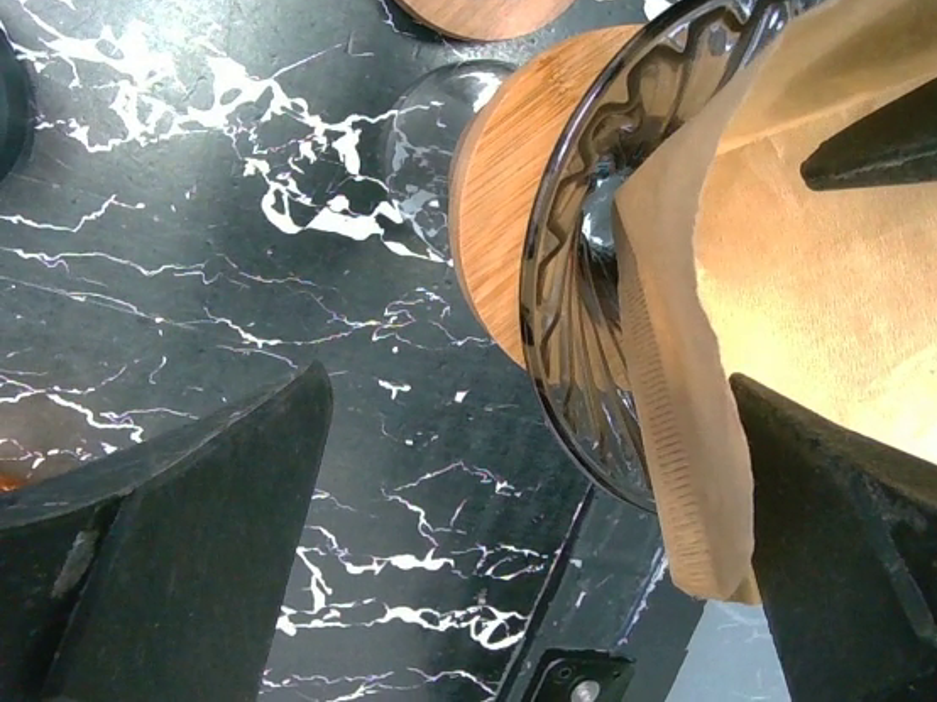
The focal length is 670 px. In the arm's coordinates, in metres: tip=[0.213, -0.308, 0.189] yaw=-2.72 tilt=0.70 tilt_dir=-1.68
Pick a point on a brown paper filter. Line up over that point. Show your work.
Brown paper filter: pixel (904, 312)
Going straight down, the gripper lands at: (520, 384)
Gap right in the image ≈ 0.079 m
Gap up in the image ≈ 0.016 m
Image right, in the arm's axes = (cos(yaw), sin(yaw)) = (cos(-2.72), sin(-2.72)) = (-0.912, -0.409)
Image up, in the arm's axes = (-sin(yaw), cos(yaw)) = (0.409, -0.912)
Move = gap right · image right + gap up · image up = 0.079 · (-0.912, -0.409) + 0.016 · (0.409, -0.912) = (-0.066, -0.047) m
Goal = tip + move = (0.213, -0.308) + (-0.066, -0.047) = (0.147, -0.355) m
Length of the move = √((-0.066)² + (-0.047)²) = 0.081 m
Lined up already (within 0.02 m)? 0.081 ≥ 0.02, so no
